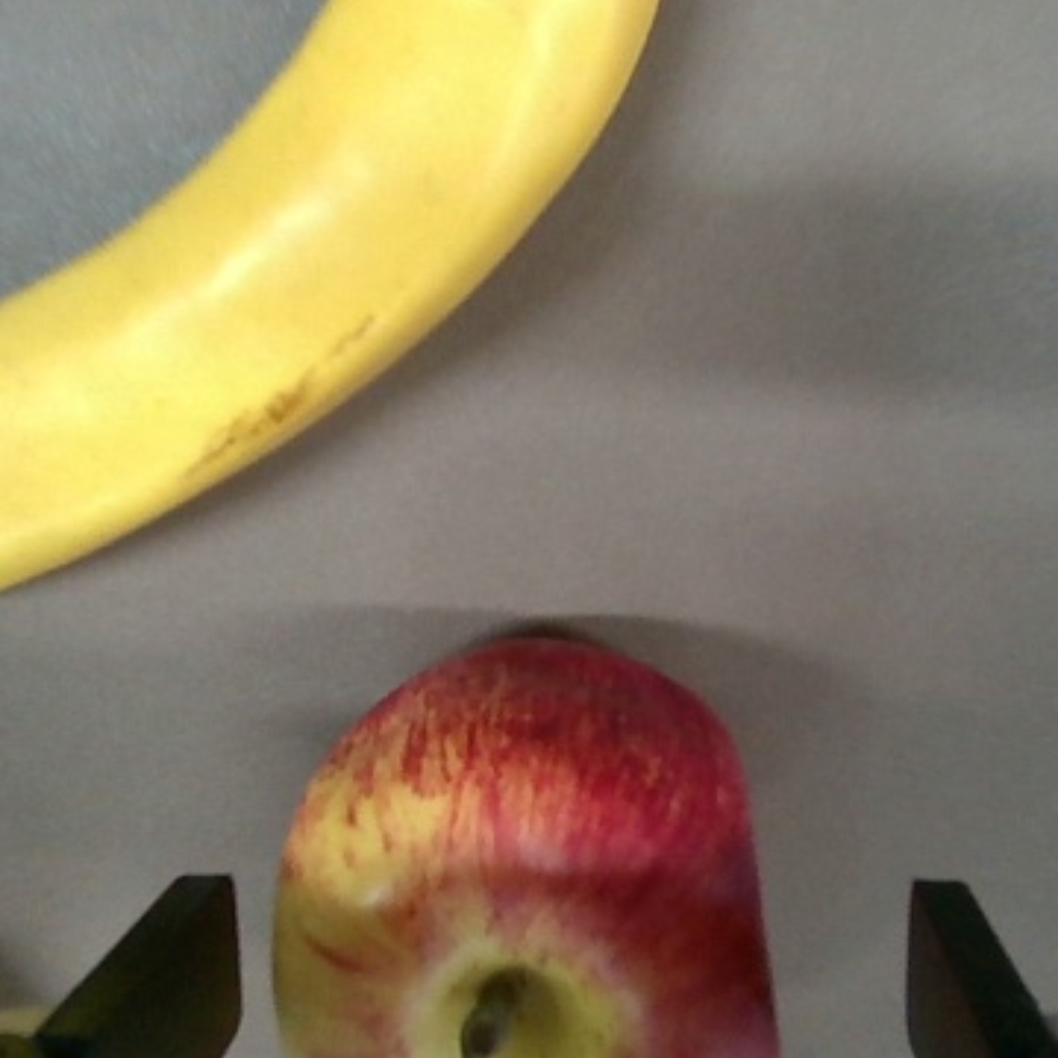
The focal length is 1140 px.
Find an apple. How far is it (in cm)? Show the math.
Location: (527, 977)
Endpoints: (274, 919), (762, 919)
Apparent size = 762 - 274 = 488 px
True size ≈ 6.0 cm
Depth = focal length * true size / apparent size = 1140 * 6.0 / 488 = 14.0 cm
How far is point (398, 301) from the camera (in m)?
0.142
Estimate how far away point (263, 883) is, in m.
0.200
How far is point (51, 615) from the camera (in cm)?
18.8
